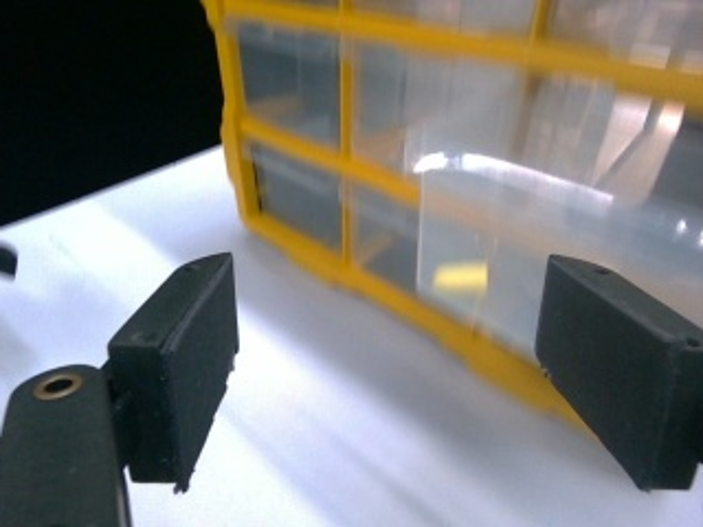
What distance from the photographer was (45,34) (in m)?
0.891

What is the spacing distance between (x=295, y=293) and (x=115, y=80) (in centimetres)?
87.8

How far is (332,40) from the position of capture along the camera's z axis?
11.61 inches

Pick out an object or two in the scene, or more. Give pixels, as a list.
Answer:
- drawer (605, 258)

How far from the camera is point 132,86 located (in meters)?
1.058

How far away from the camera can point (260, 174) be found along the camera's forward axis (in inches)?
17.24

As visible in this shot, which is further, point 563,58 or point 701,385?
point 563,58

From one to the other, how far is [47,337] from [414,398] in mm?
288

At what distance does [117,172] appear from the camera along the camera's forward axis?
3.622ft

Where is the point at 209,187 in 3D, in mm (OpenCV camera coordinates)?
(-166, -88, 554)

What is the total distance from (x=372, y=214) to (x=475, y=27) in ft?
0.462

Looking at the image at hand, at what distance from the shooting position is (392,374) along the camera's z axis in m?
0.341

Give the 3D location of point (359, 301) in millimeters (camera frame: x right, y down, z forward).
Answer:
(6, 32, 401)

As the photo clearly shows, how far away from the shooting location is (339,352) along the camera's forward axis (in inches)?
14.09

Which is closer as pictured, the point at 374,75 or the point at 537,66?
the point at 537,66

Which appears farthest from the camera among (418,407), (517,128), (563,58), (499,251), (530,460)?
(418,407)

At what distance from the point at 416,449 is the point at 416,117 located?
203 mm

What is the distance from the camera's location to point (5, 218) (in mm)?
964
